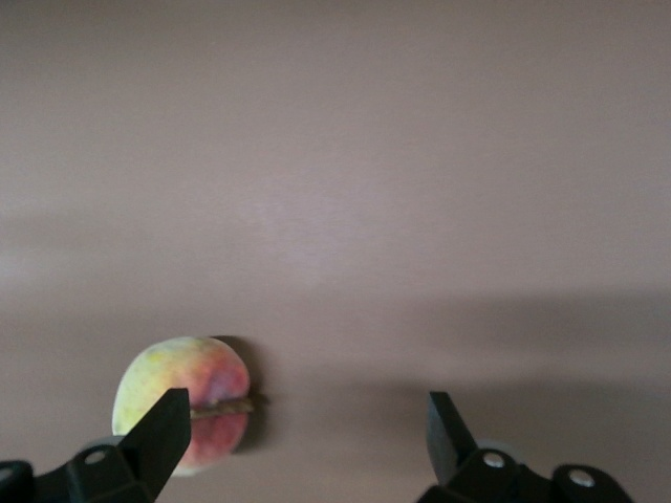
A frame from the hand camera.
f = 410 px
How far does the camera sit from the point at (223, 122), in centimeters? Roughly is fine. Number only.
29
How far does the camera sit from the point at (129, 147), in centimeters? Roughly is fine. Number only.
31
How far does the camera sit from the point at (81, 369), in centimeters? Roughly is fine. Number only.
31
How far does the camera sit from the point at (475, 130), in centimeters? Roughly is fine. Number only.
25
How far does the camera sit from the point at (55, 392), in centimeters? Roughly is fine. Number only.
32
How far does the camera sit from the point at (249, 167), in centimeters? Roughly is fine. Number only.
28
